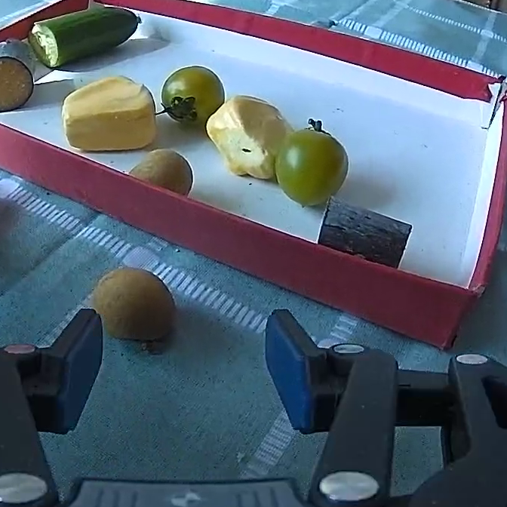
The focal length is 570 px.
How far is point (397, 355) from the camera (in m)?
0.206
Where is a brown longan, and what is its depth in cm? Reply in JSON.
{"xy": [133, 302], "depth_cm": 20.0}
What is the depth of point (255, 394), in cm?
19.5
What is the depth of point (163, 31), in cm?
41.3
